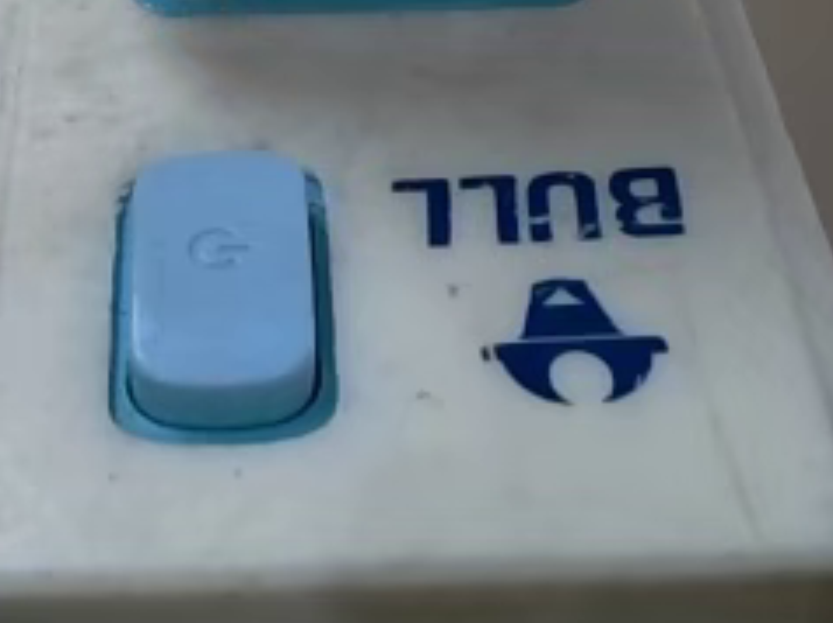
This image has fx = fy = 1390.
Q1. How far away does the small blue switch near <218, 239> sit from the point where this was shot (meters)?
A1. 0.081m

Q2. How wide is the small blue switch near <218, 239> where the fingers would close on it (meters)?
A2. 0.011m

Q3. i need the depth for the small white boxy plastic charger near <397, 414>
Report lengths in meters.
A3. 0.076m

